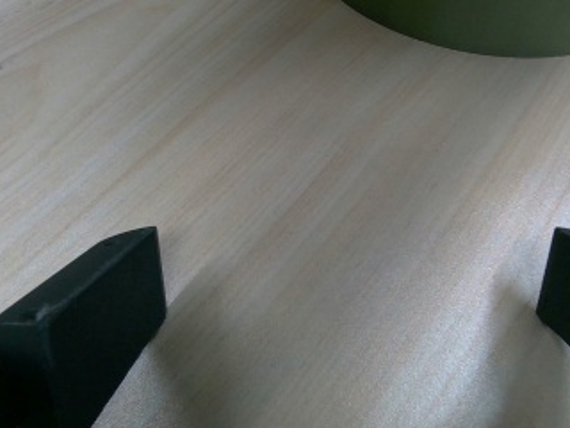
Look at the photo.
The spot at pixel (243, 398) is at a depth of 9.0 cm.
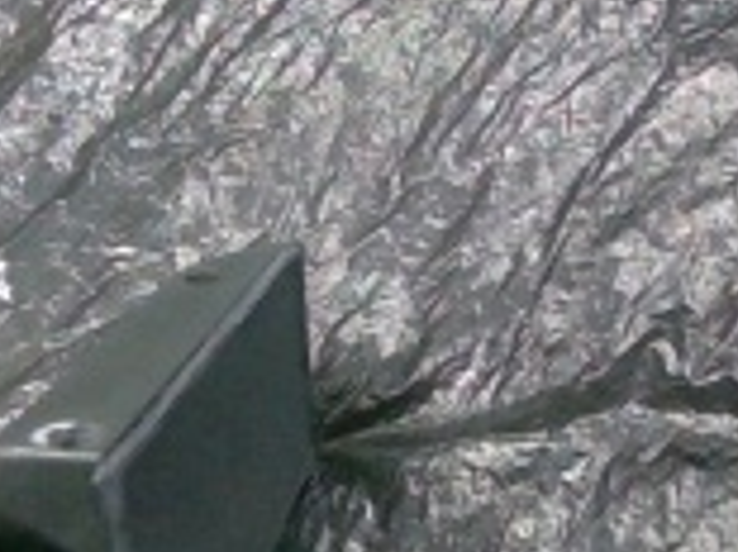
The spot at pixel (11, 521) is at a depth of 7.2 cm.
